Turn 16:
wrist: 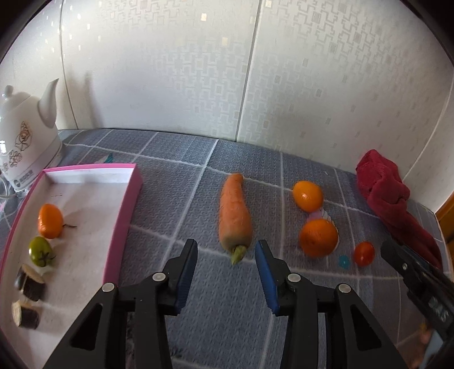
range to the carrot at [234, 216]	15.1 cm
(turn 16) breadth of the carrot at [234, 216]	2.9 cm
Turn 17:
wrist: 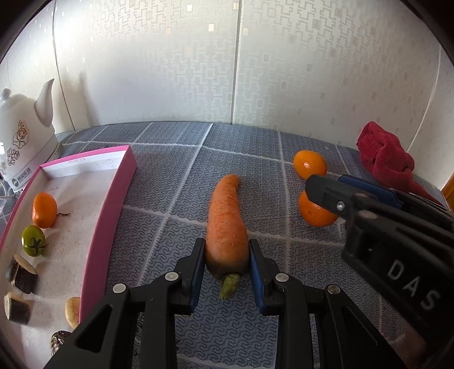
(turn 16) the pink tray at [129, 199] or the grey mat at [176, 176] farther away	the grey mat
